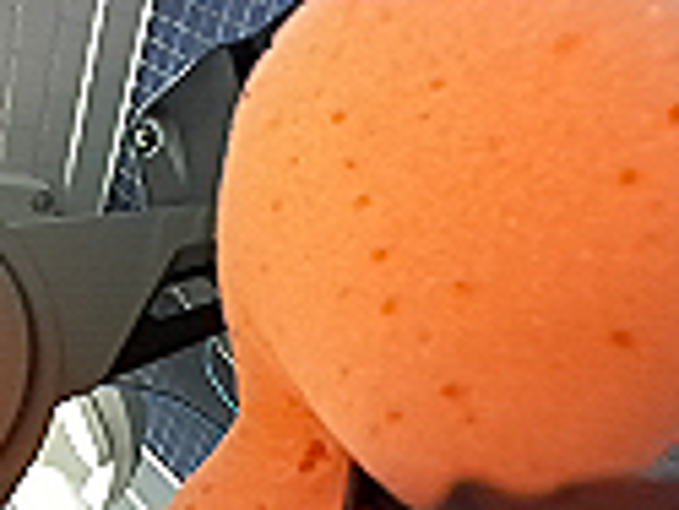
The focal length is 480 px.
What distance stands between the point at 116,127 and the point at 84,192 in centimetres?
18.2

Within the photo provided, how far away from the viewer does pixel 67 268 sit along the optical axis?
19.9cm

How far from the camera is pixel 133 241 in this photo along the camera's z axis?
226mm

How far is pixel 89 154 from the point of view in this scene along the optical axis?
1134mm

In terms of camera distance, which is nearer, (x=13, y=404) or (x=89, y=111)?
(x=13, y=404)

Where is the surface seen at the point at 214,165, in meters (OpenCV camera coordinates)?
(-0.166, -0.119, 0.625)

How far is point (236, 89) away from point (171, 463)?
94.3 centimetres

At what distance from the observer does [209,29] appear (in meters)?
0.948

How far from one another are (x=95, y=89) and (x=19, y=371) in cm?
114.1

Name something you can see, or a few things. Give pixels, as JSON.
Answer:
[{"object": "orange sponge", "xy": [486, 246]}]

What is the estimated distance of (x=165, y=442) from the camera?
1127mm

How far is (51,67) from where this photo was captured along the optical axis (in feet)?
3.434

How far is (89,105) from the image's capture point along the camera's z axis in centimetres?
109.7

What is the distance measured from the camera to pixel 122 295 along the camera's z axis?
0.214 metres

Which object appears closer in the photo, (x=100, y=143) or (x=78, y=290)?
(x=78, y=290)

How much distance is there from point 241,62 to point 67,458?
2.227ft

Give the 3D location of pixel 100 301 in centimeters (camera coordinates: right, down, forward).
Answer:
(-10.6, 2.1, 20.6)

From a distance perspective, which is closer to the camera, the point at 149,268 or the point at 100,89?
the point at 149,268
